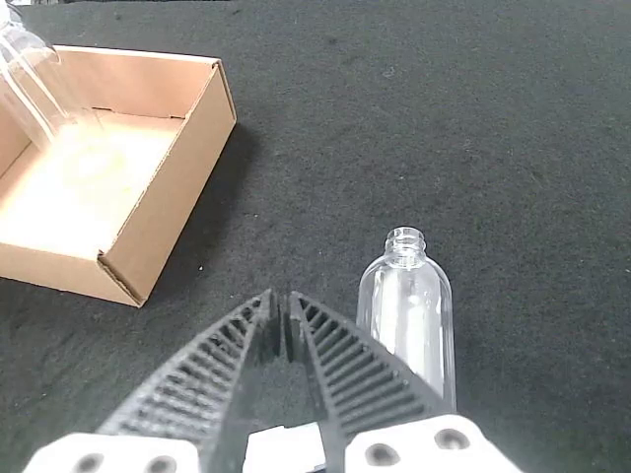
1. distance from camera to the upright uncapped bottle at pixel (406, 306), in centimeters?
18.7 cm.
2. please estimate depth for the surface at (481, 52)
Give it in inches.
12.9 in.
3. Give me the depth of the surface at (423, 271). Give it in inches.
7.7 in.
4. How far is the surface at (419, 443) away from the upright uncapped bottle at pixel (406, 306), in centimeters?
11.4 cm.
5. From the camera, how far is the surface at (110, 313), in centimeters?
24.7 cm.
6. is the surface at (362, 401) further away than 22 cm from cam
Nope.
